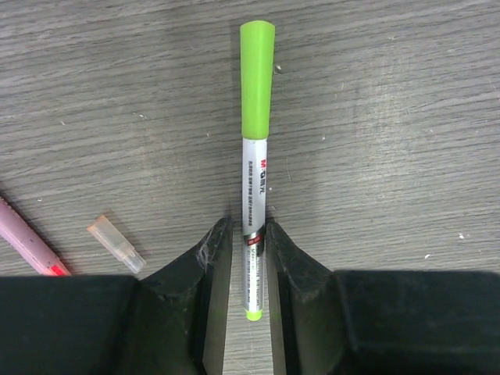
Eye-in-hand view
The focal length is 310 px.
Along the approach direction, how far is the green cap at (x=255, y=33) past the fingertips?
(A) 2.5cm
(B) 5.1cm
(A) 2.5cm
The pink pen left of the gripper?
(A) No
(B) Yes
(B) Yes
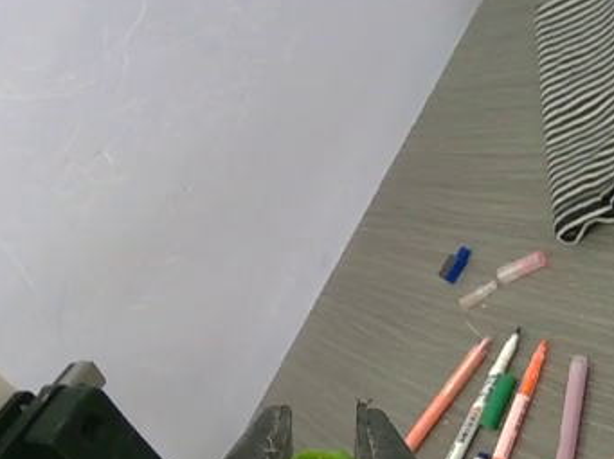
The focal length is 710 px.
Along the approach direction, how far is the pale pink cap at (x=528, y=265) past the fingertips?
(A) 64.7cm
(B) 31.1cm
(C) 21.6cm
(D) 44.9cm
(B) 31.1cm
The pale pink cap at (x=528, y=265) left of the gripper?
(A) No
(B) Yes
(A) No
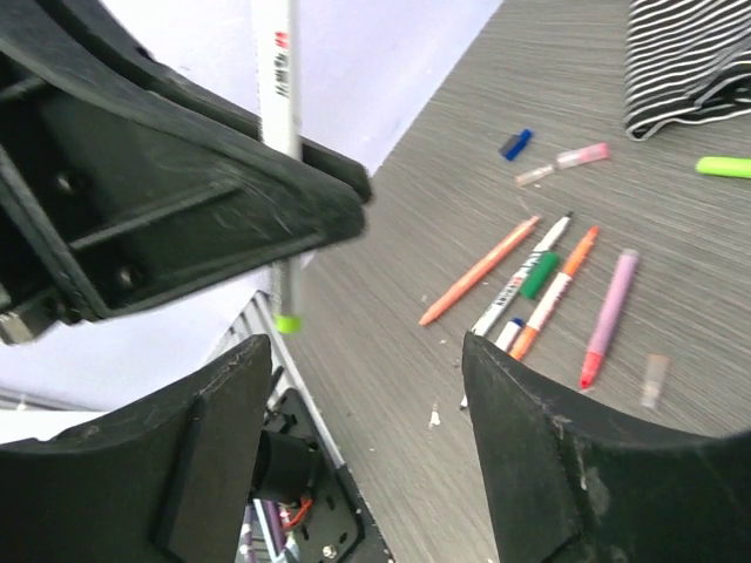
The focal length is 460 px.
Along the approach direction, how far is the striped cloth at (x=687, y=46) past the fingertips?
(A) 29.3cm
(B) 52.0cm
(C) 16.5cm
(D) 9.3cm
(A) 29.3cm
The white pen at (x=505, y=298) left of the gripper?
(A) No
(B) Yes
(A) No
